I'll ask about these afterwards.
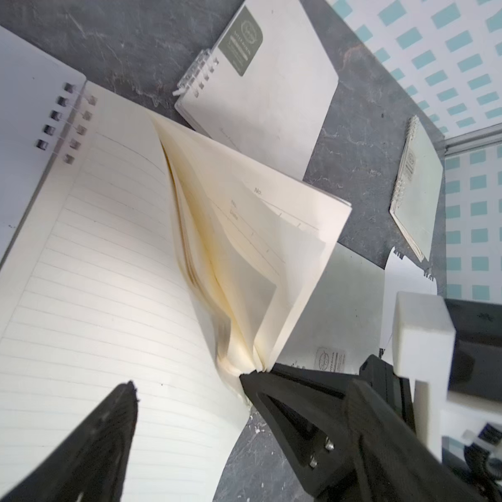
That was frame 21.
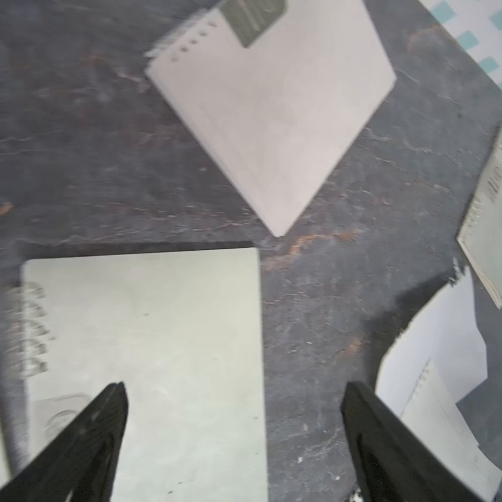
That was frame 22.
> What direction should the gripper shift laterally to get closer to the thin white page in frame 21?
Left
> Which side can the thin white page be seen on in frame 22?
Left
